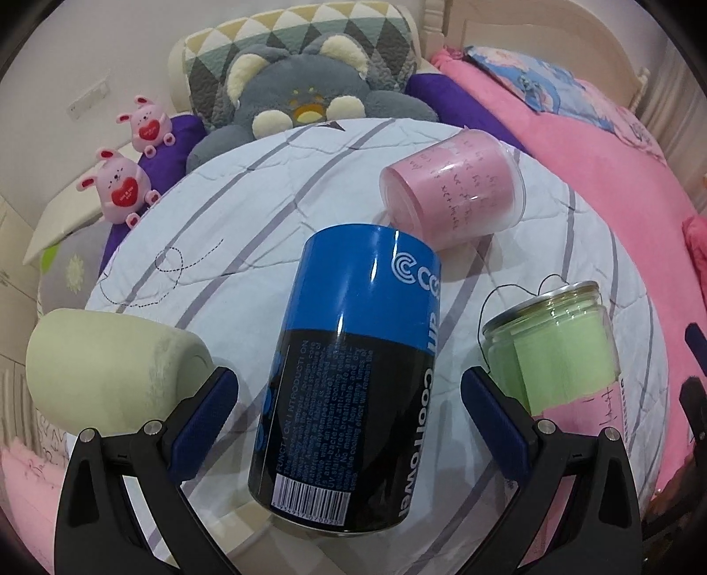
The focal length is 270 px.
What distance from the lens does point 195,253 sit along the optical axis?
17.0cm

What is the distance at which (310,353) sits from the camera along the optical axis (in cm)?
8.5

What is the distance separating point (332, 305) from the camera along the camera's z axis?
0.294 ft

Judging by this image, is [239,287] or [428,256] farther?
[239,287]

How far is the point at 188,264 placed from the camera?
167mm

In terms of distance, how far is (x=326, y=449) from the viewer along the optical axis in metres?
0.071

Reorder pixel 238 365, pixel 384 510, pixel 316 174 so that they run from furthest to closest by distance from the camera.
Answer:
pixel 316 174 > pixel 238 365 > pixel 384 510

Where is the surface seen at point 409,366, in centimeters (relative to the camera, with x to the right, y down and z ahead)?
(2.0, 2.4, 8.4)

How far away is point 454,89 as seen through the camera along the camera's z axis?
1.770 feet

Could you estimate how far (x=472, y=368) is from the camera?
0.104 m

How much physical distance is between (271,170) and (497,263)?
0.601 feet

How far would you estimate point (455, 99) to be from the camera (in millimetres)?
513

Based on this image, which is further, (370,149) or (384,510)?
(370,149)

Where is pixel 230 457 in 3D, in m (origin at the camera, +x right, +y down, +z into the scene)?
(-0.063, 0.089, 0.116)

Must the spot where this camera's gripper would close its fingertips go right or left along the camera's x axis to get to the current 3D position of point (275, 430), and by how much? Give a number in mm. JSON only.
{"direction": "left", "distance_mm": 23}

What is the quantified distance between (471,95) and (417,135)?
0.573m

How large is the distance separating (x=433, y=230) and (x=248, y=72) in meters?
0.678

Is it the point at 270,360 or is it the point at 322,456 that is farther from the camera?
the point at 270,360

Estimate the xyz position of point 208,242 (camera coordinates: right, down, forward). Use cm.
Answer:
(-9.9, -3.4, 17.3)

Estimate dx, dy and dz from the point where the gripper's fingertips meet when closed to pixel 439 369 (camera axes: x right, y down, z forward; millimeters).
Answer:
(49, 7, 5)

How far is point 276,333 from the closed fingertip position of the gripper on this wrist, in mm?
44

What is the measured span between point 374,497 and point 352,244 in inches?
3.43

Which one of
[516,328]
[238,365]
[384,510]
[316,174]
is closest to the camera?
[384,510]

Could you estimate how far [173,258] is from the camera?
170 millimetres

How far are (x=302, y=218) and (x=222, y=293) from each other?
0.072 metres

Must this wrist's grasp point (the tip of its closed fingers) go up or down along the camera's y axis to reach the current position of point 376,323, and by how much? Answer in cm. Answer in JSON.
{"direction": "up", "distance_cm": 2.5}

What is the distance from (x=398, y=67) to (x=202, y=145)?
58.4cm
